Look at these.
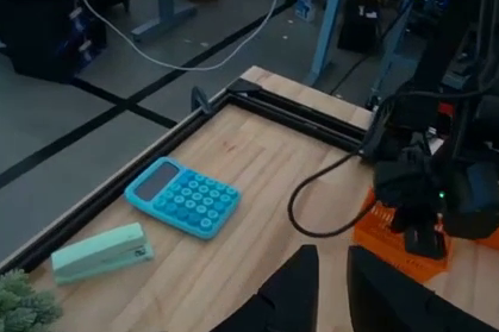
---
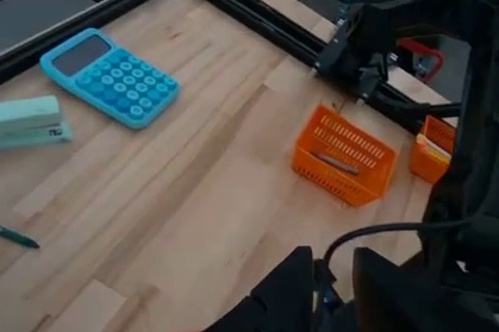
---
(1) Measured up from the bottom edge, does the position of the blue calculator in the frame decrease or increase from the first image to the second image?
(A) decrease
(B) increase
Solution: B
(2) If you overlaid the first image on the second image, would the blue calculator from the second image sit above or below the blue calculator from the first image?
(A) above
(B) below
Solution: A
